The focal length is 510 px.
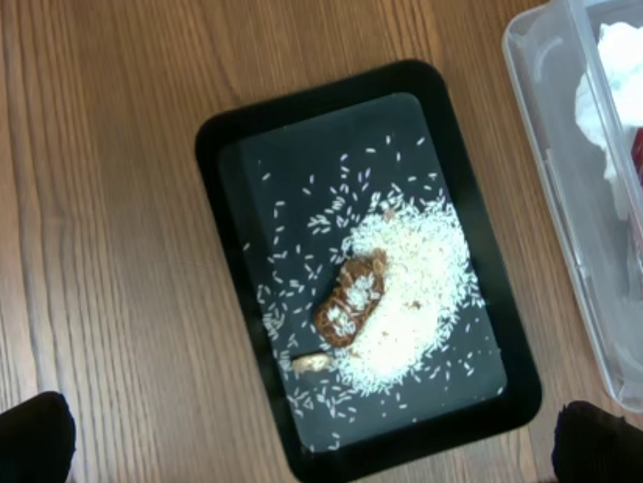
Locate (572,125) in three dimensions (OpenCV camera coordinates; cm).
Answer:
(19.6, -9.1, 39.7)

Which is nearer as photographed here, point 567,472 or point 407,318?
point 567,472

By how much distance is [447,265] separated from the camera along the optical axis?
39.3cm

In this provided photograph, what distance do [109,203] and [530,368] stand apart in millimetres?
341

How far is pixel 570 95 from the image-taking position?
397 millimetres

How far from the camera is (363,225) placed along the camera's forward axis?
0.394 meters

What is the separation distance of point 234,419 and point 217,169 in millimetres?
193

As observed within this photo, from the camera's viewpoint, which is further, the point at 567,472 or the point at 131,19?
the point at 131,19

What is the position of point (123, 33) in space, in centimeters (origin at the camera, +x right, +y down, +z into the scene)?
(-15.7, -16.5, 40.0)

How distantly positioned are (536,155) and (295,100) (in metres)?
0.195

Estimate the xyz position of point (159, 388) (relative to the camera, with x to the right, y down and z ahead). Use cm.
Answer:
(-12.4, 11.3, 38.5)

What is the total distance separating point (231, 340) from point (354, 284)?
4.17 inches

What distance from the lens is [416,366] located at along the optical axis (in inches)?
15.27

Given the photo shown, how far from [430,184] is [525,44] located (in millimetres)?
136

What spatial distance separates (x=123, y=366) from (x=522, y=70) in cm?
38.9

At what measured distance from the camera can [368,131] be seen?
1.306 ft

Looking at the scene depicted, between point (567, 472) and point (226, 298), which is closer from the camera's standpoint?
point (567, 472)

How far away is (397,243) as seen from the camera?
0.392 meters

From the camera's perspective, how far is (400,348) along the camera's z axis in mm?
385

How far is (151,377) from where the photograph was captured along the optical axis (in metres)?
0.385

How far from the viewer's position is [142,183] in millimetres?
393
